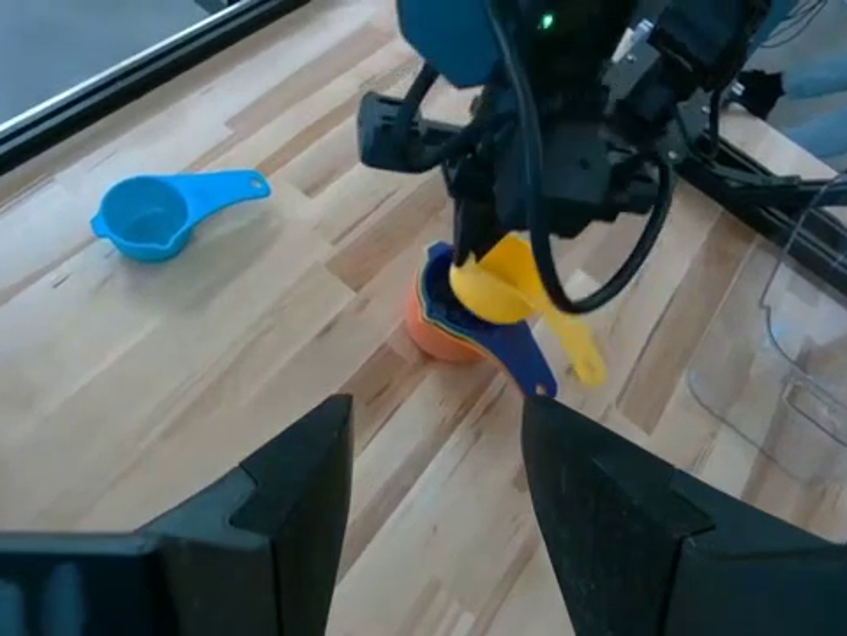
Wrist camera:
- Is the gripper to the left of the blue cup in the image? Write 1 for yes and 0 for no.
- 0
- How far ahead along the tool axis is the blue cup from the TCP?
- 0.364 metres in the pointing direction.
